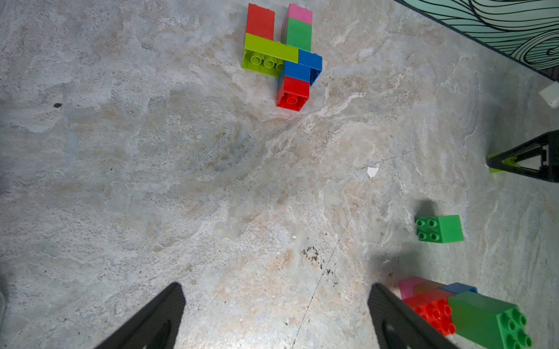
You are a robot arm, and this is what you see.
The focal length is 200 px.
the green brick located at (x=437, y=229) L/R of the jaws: Right
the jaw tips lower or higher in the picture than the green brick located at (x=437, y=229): Lower
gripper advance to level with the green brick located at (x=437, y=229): 13.7 centimeters
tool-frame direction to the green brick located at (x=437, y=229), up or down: Down
